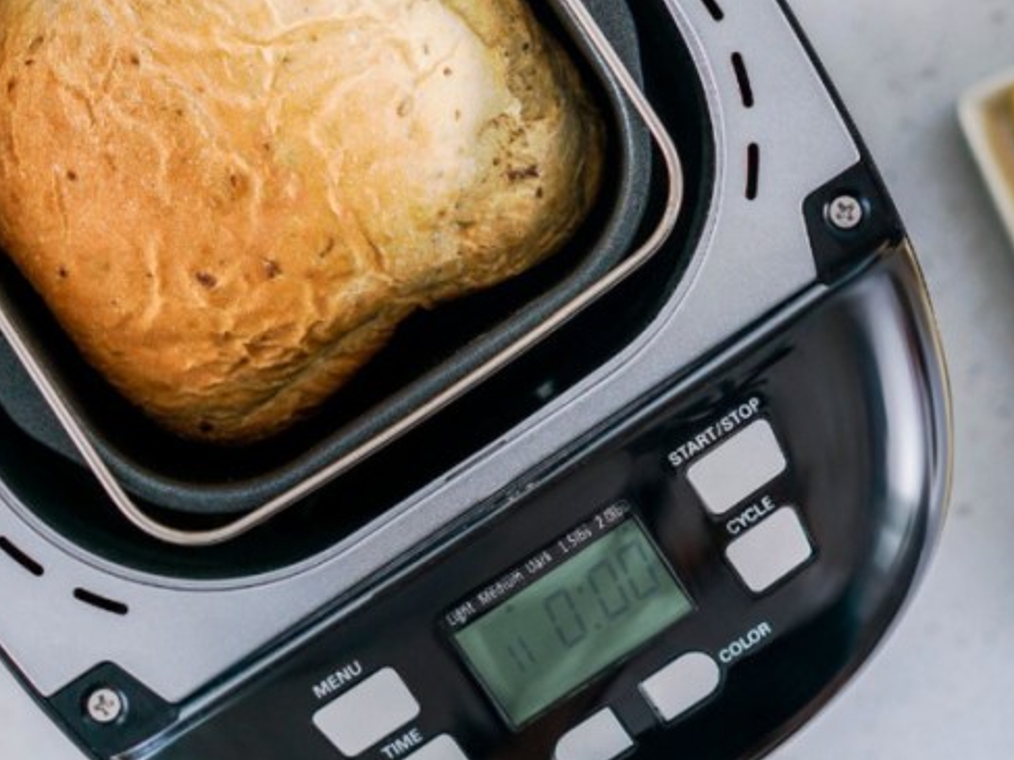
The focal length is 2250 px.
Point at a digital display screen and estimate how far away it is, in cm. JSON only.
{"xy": [569, 615], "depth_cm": 52.5}
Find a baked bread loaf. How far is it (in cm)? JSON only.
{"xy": [265, 111], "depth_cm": 52.0}
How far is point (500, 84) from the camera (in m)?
0.527
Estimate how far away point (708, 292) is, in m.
0.512
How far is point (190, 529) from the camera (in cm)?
53.6
